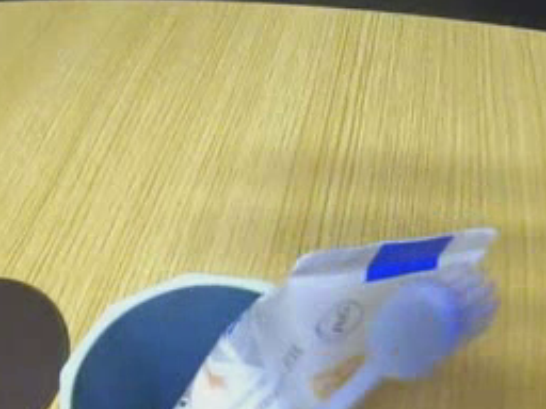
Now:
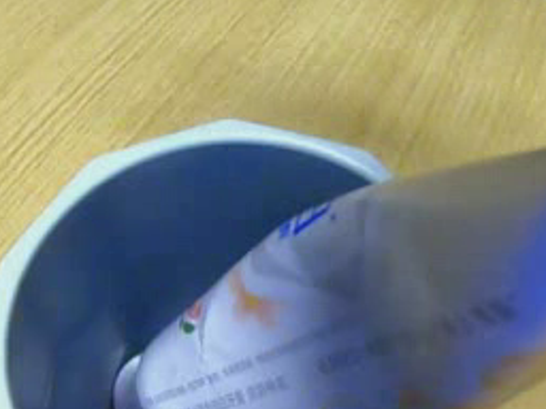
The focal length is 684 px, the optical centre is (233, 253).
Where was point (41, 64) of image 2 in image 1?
out of view
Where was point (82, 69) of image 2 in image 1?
out of view
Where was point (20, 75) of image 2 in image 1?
out of view
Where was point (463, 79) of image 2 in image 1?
[169, 89]
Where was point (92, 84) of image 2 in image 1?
out of view
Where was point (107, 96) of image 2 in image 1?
out of view
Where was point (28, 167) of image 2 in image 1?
out of view
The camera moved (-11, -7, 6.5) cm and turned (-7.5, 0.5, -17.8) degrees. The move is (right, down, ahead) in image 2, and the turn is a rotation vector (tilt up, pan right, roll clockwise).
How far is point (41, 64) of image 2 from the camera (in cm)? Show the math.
In image 1: out of view, so can't triangulate
Depth by eye ≈ 30.3 cm
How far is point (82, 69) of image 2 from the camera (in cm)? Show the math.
In image 1: out of view, so can't triangulate
Depth by eye ≈ 30.1 cm
